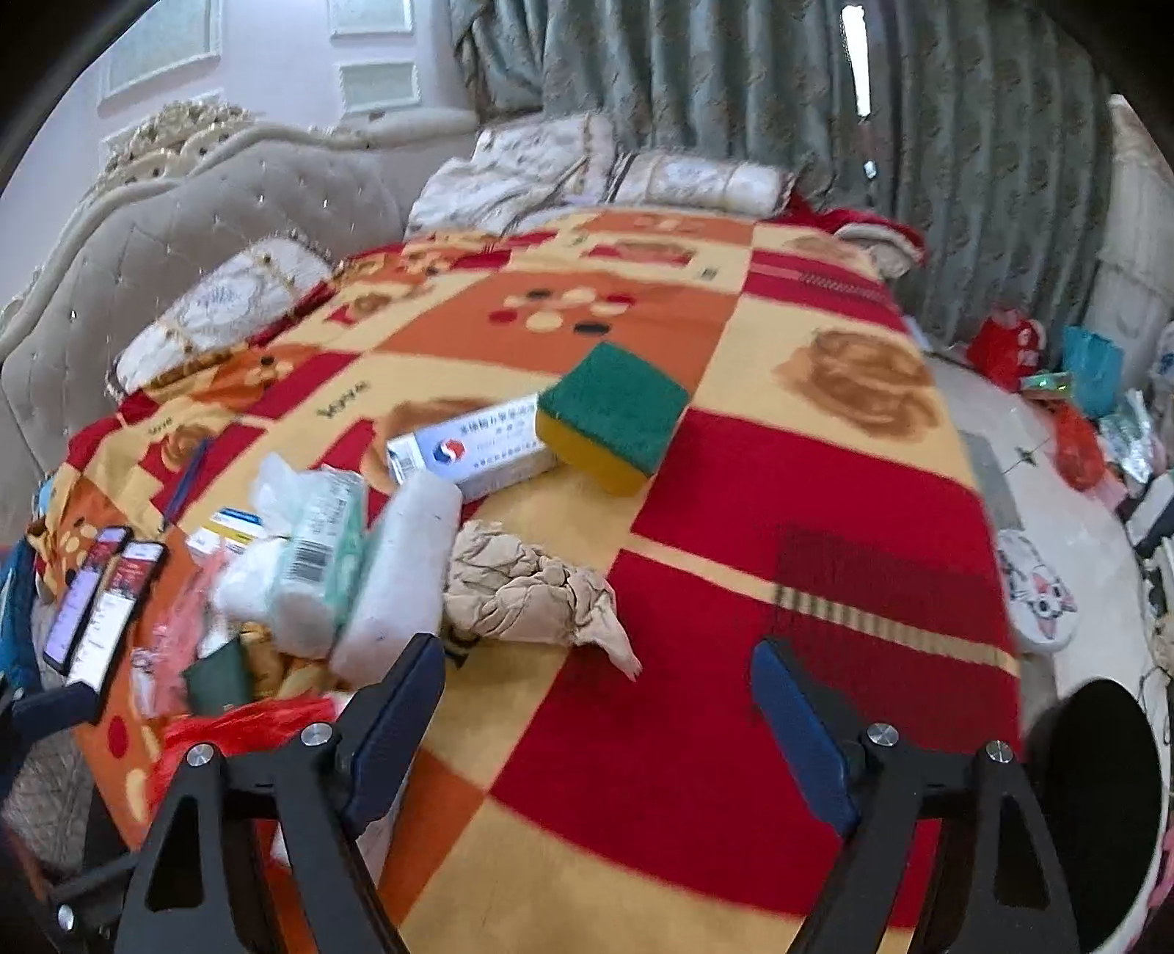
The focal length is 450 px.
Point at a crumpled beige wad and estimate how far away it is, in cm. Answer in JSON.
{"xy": [529, 587], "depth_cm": 16.1}
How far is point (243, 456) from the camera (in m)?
0.312
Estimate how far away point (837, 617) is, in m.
0.185
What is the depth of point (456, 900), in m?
0.112
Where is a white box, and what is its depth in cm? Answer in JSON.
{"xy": [469, 448], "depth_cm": 24.5}
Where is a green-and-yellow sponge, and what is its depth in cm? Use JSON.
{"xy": [608, 425], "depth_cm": 22.0}
